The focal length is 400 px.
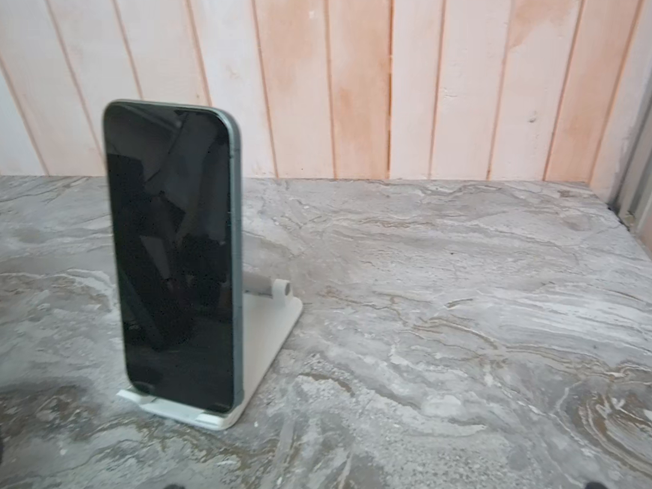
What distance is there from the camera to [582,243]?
35.3 cm

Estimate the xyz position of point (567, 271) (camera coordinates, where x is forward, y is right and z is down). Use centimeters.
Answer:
(32.1, 20.8, 2.2)

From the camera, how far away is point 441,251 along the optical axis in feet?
1.181

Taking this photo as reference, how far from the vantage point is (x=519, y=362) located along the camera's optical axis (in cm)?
25.0

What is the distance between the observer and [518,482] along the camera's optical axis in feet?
0.618

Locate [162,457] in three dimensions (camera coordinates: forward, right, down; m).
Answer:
(0.226, -0.087, 0.109)

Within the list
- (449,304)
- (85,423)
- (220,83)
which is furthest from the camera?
(220,83)

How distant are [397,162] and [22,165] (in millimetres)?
465

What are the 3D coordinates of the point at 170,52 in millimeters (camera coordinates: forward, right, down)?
(472, -161, -190)

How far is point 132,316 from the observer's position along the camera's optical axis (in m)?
0.232

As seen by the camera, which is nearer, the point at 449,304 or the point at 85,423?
the point at 85,423

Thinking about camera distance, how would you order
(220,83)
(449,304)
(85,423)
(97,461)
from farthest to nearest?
(220,83) → (449,304) → (85,423) → (97,461)

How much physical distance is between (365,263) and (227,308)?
0.170 metres

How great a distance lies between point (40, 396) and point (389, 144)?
38.0cm

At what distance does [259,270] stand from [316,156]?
0.620 feet

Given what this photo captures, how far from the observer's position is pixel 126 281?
0.749ft

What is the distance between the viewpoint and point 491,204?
425 millimetres

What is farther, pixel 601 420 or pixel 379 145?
pixel 379 145

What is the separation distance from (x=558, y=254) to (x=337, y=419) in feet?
0.819

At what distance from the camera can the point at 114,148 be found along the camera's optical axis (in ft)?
0.704

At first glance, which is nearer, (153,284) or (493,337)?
(153,284)

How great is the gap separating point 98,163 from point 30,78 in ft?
0.328

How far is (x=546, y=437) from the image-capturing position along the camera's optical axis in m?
0.206
